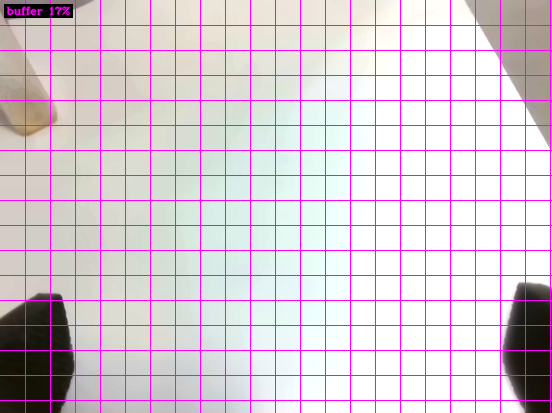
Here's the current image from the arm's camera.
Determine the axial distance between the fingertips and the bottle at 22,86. 0.39 m
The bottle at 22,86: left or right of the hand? left
